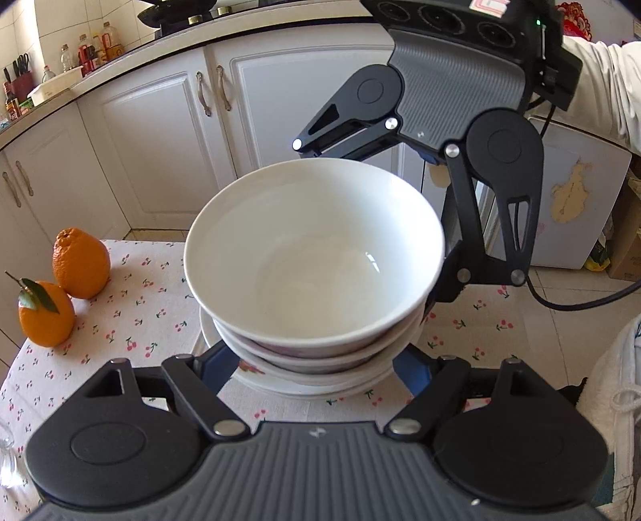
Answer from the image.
Which is nearest the camera out of the spot at [542, 214] and the spot at [87, 275]? Answer: The spot at [87, 275], it seems.
From the camera's point of view, how much farther is the spot at [119, 142] than the spot at [360, 168]? A rough figure will do. Answer: My estimate is 719 mm.
Estimate the real-world distance between the spot at [360, 168] and the spot at [119, 142]. A rough figure will do. Answer: roughly 1132 mm
I'd like to know which is nearer the camera: the spot at [105, 214] or the spot at [392, 394]. Answer: Should be the spot at [392, 394].
How far from the camera would you say the spot at [283, 169] is? A rough figure will do. Answer: 146 mm from the camera.
